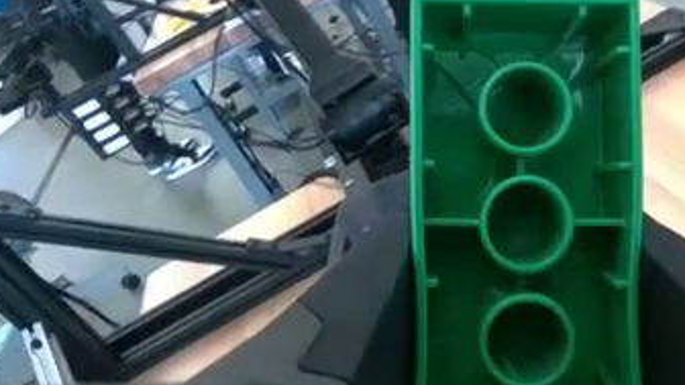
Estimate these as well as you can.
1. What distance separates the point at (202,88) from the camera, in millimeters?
Approximately 1906 mm
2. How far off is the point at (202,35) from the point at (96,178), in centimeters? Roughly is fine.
Approximately 208 cm
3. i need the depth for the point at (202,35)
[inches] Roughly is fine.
Approximately 73 in
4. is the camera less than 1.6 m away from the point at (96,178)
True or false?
False
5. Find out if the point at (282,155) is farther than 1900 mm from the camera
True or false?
True
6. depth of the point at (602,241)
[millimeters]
Approximately 91 mm
